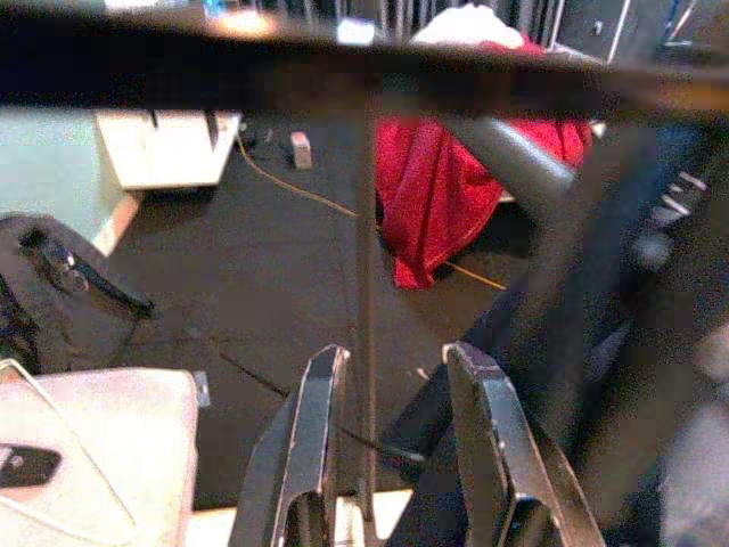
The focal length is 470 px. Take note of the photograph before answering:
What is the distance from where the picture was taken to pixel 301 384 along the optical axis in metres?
0.089

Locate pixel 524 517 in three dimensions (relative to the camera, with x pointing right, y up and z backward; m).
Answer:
(0.022, -0.036, -0.067)

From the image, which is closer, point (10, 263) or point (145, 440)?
point (145, 440)

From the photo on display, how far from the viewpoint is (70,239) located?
3.390 feet

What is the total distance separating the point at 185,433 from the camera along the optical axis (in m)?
0.649

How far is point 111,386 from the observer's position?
679 millimetres

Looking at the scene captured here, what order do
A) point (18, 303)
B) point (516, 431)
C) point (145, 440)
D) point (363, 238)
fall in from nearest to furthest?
point (516, 431)
point (363, 238)
point (145, 440)
point (18, 303)

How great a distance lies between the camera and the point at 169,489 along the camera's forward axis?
0.578 metres

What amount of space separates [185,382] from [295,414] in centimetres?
70.8

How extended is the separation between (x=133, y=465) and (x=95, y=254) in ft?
2.251

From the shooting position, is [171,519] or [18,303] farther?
[18,303]

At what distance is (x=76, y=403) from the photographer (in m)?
0.651

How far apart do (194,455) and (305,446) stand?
0.681 m

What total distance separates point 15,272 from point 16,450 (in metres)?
0.492

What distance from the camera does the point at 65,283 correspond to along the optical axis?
1.002 m

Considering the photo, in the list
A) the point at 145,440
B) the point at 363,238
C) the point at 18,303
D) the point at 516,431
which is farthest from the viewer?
the point at 18,303

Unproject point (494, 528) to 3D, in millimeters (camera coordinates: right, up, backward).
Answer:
(19, -39, -71)

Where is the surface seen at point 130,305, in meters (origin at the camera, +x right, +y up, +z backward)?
(-0.633, -0.081, -1.202)

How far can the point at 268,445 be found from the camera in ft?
0.254

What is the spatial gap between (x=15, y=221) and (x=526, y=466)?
3.914 ft

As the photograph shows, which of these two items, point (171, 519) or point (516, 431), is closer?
point (516, 431)

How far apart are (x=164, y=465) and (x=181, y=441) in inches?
1.70

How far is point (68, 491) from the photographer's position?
55.2 centimetres
